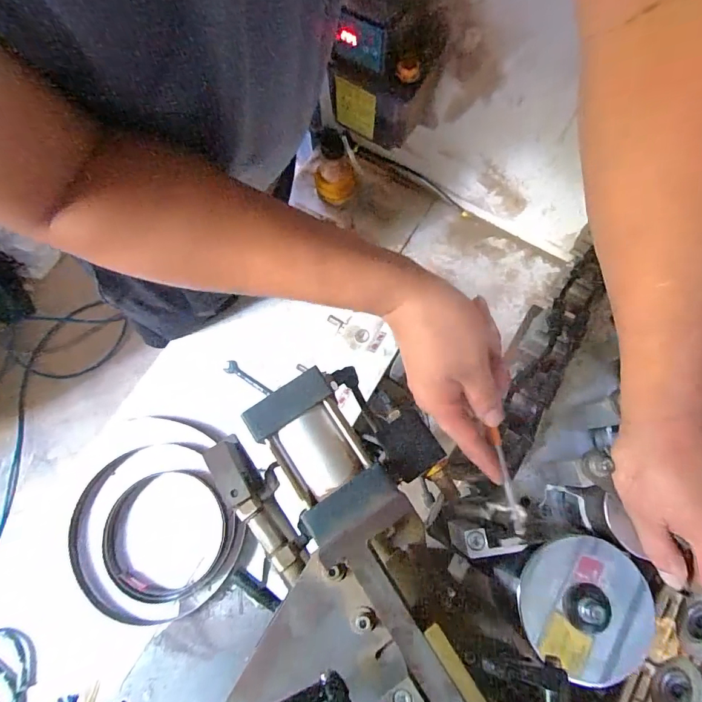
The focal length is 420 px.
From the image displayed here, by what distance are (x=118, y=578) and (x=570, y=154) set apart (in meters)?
0.981

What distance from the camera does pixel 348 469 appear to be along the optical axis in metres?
0.337

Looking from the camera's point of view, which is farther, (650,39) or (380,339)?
(380,339)

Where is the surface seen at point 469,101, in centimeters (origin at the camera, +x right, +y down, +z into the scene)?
(17.8, -37.5, 63.3)

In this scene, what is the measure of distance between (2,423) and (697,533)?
7.706 ft

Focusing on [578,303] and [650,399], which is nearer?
[650,399]

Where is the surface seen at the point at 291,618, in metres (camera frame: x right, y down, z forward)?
(-0.054, 0.241, 0.378)

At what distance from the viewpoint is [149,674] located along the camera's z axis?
684 mm

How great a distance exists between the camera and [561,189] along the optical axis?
2.199ft

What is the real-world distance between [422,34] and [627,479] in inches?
21.81

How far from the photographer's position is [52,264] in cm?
176.8

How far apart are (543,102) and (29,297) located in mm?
1938

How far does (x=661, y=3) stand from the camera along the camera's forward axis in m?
0.201

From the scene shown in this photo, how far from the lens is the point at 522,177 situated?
0.699 meters

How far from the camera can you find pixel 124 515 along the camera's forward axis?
74.3cm

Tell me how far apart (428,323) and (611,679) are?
359mm

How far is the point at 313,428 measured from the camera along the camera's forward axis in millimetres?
349

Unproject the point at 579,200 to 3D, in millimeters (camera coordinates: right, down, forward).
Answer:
(361, -239, 665)

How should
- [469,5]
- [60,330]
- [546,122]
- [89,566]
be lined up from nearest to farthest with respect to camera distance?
1. [469,5]
2. [546,122]
3. [89,566]
4. [60,330]

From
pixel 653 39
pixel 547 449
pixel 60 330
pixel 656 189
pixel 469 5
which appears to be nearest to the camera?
pixel 653 39

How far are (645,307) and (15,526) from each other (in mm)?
2212

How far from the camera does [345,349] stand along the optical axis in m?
0.708

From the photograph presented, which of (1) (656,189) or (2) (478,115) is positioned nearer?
(1) (656,189)
